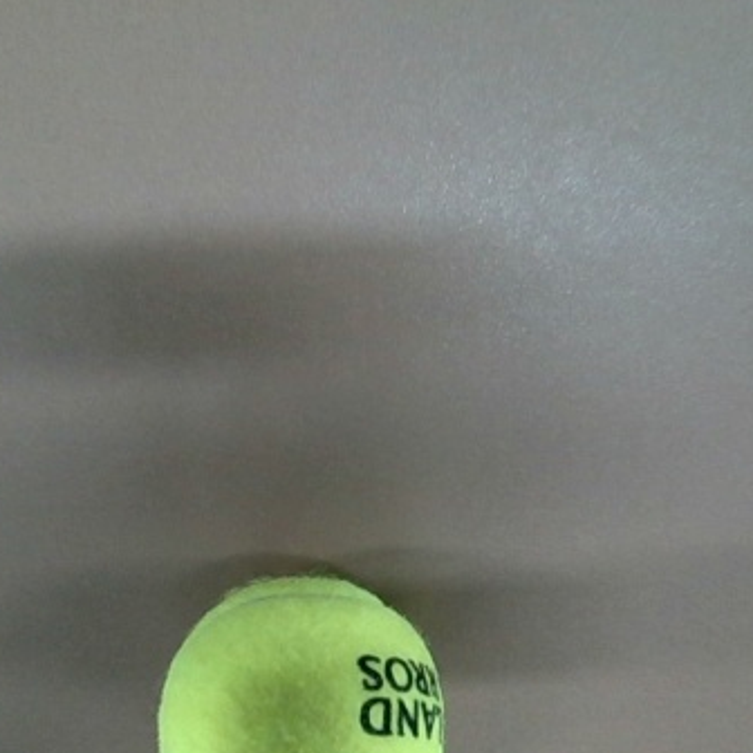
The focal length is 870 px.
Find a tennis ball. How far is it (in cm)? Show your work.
Pixel: (303, 727)
Opposite edges: (157, 728), (444, 728)
Apparent span = 444 - 157 = 287 px
True span ≈ 6.6 cm
Distance = focal length × true span / apparent span = 870 × 6.6 / 287 = 20.0 cm
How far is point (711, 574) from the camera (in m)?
0.237
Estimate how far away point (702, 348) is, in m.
0.224
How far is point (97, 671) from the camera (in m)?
0.244
